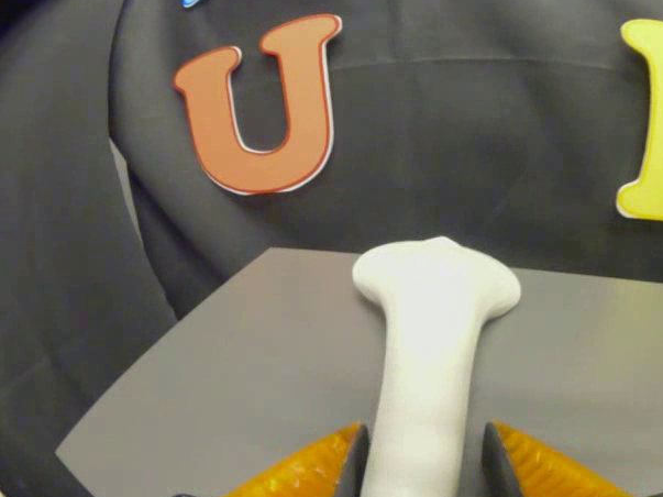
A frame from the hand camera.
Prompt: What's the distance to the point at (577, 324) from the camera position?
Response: ~5.8 inches.

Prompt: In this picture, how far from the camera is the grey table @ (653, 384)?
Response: ~3.7 inches.

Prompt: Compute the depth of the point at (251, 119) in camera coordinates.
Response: ~17.7 inches.

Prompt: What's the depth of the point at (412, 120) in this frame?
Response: ~14.6 inches.

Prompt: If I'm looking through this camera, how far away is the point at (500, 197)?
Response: ~14.5 inches.

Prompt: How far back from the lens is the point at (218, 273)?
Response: ~23.6 inches.

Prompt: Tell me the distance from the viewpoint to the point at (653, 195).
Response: ~10.9 inches.

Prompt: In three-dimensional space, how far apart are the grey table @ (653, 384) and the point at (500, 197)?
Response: ~12.3 inches.

